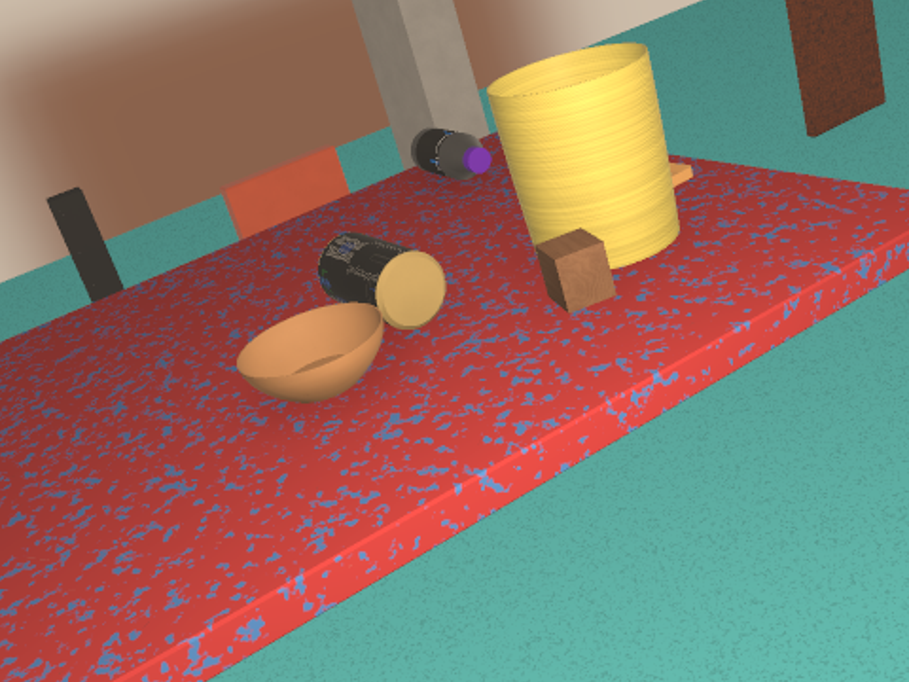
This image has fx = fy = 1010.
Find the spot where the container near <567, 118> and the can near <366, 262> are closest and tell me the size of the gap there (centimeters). roughly 8.9 cm
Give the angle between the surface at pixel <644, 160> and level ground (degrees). roughly 88 degrees
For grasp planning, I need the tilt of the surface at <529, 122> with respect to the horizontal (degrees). roughly 89 degrees
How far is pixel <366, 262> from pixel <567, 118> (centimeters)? roughly 20.3 cm
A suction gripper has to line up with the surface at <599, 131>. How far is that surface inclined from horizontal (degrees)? roughly 89 degrees
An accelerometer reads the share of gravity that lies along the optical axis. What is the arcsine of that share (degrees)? roughly 24 degrees
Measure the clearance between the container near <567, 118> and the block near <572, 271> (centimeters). roughly 1.1 cm
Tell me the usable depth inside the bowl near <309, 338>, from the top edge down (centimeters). roughly 3.5 cm
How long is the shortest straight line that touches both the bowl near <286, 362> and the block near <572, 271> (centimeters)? roughly 13.4 cm
